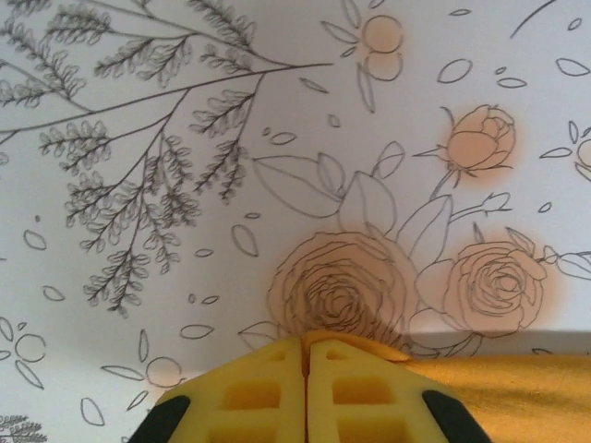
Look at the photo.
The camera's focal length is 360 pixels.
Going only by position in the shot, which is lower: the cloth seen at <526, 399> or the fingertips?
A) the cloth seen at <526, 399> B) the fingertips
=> A) the cloth seen at <526, 399>
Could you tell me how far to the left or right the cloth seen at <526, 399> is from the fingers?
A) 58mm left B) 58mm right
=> B) 58mm right
